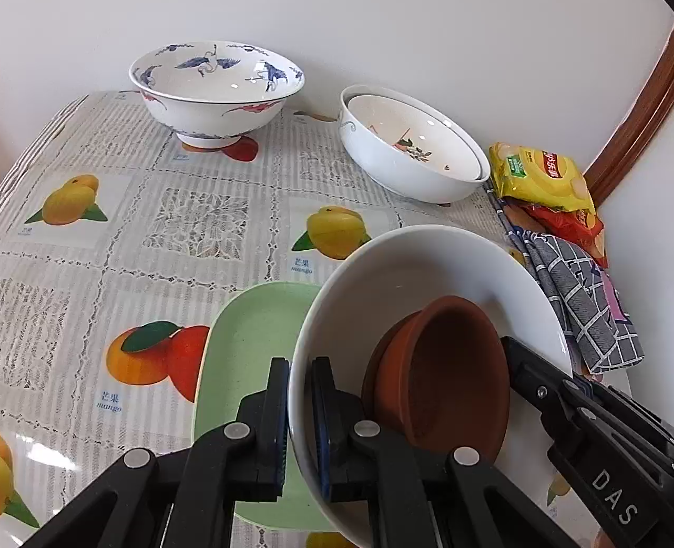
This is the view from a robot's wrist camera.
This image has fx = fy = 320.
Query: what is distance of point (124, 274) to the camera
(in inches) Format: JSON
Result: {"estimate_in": 8}
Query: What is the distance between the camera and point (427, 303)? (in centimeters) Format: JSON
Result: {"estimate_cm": 14}
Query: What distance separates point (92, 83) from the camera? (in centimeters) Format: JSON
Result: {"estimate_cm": 30}
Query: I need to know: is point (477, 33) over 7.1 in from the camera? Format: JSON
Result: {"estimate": true}
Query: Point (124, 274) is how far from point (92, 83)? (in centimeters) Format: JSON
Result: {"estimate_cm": 35}
